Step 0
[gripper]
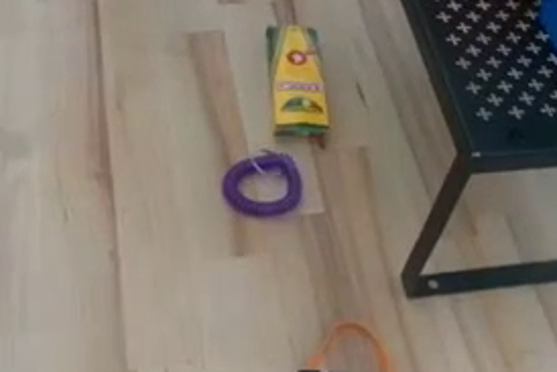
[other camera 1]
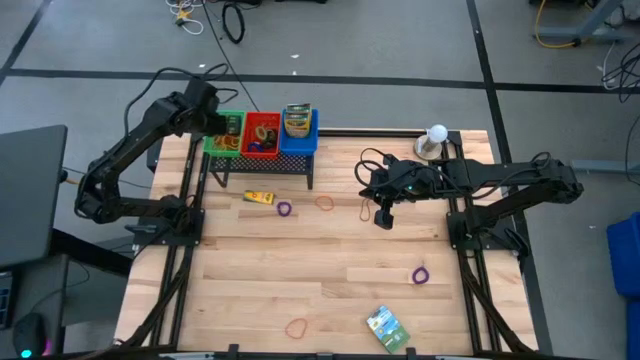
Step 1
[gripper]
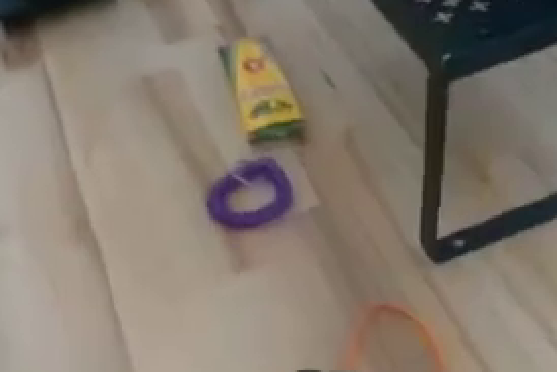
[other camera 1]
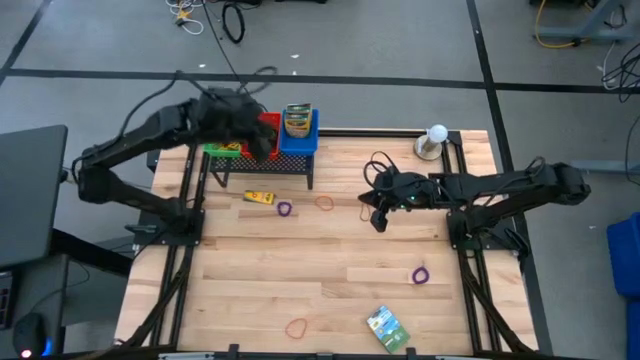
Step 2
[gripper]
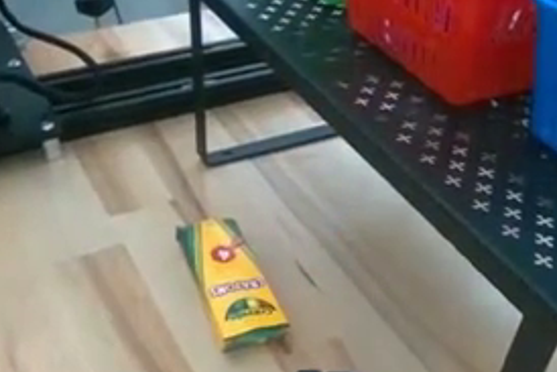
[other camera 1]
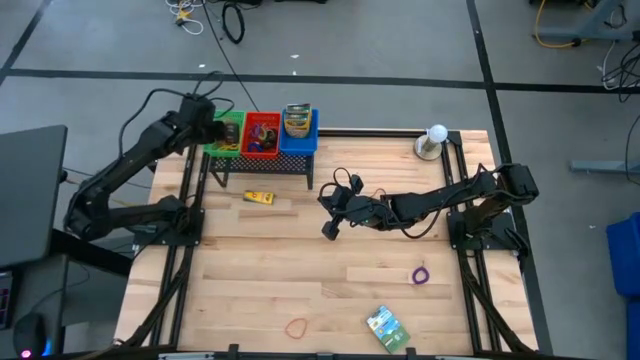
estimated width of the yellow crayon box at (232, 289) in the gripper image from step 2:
1.4 inches
